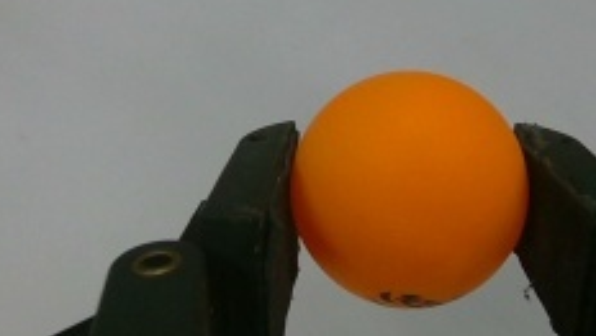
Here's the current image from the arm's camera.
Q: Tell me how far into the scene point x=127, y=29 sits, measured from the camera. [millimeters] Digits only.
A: 252
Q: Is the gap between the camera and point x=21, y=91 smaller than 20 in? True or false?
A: true
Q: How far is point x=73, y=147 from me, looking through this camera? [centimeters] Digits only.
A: 22.4
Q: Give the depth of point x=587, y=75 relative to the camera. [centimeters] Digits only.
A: 23.8
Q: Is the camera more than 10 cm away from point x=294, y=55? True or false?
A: true
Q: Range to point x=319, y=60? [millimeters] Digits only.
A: 243
